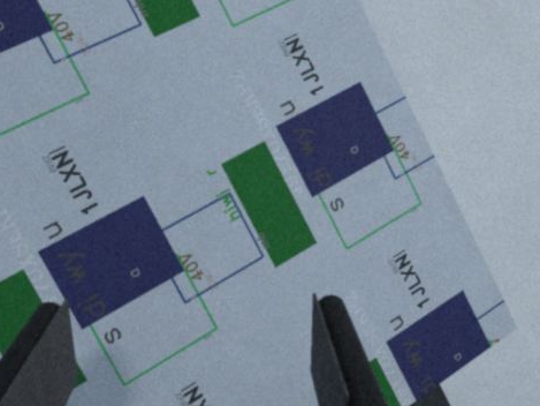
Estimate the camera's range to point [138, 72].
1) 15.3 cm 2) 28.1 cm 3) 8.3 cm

1

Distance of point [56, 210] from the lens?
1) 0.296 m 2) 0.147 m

2

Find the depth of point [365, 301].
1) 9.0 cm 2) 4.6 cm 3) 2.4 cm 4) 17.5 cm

4

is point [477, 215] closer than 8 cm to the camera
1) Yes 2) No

2

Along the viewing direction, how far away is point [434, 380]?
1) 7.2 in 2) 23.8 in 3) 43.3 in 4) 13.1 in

1

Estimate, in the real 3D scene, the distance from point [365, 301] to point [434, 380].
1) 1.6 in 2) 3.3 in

1

